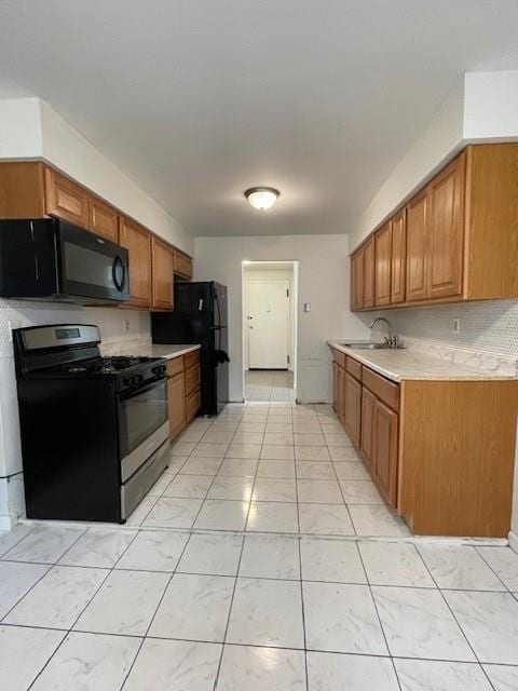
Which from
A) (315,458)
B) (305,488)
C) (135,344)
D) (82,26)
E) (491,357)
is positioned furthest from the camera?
(135,344)

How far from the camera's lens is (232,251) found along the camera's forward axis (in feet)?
15.8

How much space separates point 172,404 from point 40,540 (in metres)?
1.44

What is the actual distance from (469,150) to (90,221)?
7.30 ft

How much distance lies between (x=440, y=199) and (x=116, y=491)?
2488mm

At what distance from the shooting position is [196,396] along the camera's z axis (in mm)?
4062

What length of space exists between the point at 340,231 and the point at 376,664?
428cm

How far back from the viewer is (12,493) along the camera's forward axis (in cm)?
202

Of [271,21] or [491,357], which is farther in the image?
[491,357]

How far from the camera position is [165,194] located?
3.18 metres

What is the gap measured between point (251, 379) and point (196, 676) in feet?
18.5

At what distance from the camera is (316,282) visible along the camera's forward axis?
4.76m

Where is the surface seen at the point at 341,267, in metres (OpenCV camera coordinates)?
(1.10, -1.05, 4.73)

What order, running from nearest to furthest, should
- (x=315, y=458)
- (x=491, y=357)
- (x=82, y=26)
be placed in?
(x=82, y=26)
(x=491, y=357)
(x=315, y=458)

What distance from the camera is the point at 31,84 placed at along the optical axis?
67.3 inches

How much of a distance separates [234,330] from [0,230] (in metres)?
3.23

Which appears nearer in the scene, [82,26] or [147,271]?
[82,26]

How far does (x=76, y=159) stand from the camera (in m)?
2.11

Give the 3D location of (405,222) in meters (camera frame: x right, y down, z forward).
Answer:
(1.08, -0.90, 2.61)

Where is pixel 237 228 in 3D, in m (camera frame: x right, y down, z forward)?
(-0.26, -1.44, 4.35)

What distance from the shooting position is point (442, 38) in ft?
4.71

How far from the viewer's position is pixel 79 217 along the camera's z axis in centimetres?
220

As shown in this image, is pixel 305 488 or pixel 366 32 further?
pixel 305 488
